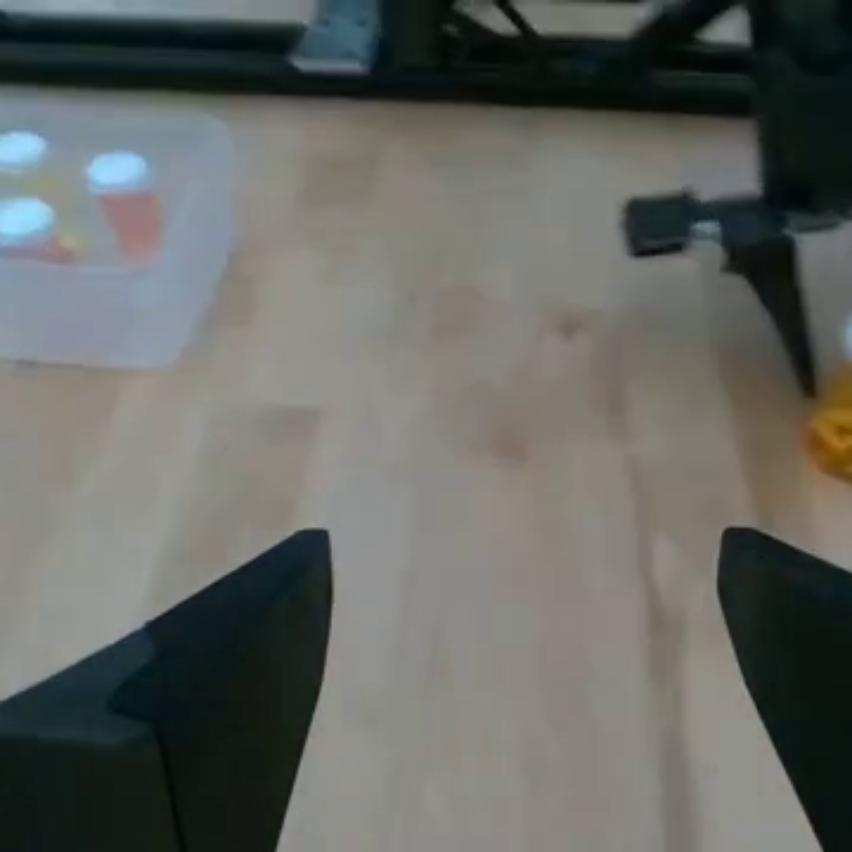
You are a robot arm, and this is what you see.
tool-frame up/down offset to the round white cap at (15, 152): Up: 5.8 cm.
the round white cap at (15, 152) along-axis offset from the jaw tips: 29.4 cm.
